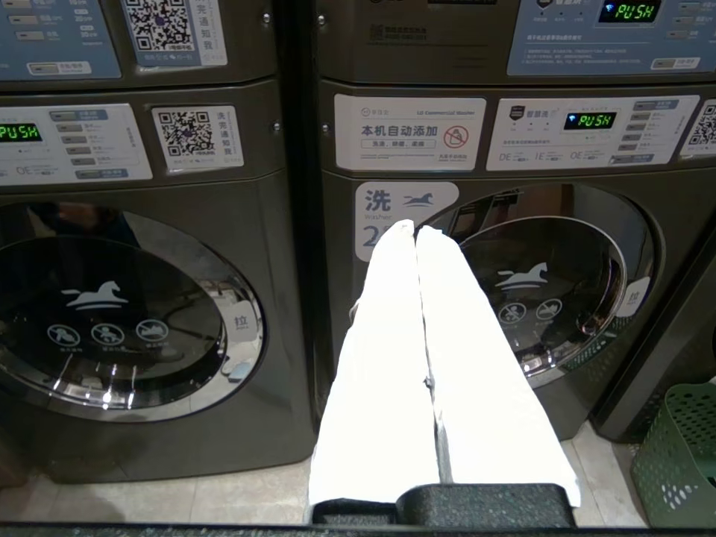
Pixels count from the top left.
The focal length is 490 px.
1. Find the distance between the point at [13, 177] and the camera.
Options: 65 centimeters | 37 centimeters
65 centimeters
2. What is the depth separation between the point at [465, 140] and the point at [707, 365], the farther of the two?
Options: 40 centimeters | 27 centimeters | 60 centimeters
40 centimeters
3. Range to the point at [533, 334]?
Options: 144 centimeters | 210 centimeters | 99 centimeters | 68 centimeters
99 centimeters
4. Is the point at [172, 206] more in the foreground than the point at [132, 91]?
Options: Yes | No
No
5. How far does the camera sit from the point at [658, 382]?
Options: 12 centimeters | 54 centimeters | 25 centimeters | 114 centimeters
114 centimeters
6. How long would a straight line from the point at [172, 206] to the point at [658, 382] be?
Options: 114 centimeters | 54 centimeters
114 centimeters
